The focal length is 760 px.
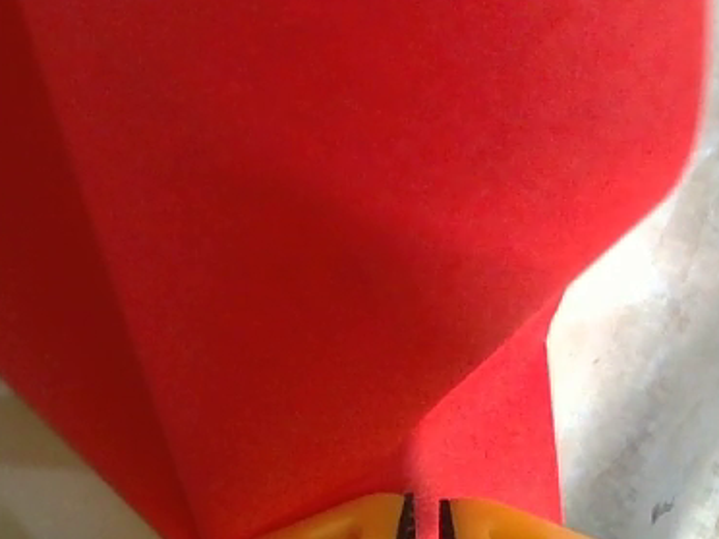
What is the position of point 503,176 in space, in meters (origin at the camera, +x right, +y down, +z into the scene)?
(0.017, -0.011, 0.087)

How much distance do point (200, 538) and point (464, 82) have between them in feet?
0.170

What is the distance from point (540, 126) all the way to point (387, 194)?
0.026 m

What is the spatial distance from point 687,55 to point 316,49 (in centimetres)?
7.6

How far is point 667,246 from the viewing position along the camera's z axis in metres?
0.140

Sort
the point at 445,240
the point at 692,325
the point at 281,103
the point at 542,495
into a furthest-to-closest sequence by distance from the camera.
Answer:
the point at 692,325
the point at 542,495
the point at 445,240
the point at 281,103

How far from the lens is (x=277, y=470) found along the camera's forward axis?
0.076 meters

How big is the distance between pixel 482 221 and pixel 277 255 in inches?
1.14

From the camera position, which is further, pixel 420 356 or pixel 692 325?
pixel 692 325

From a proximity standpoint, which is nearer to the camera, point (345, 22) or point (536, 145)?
point (345, 22)

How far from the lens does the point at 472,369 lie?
0.094 m

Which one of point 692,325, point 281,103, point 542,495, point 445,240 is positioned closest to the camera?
point 281,103

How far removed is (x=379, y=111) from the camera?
0.071m

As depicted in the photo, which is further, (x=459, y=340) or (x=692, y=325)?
(x=692, y=325)

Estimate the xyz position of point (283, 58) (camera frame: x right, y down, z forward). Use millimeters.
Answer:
(-6, -17, 62)

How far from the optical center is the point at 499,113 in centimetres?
8.3

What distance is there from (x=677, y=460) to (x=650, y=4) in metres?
0.132

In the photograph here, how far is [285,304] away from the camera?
7.0cm

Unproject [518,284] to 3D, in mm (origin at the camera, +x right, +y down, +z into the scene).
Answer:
(20, 2, 96)

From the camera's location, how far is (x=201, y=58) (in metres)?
0.057

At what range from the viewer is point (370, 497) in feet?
0.289

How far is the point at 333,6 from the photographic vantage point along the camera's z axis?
6.3 cm

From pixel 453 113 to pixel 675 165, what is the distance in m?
0.067
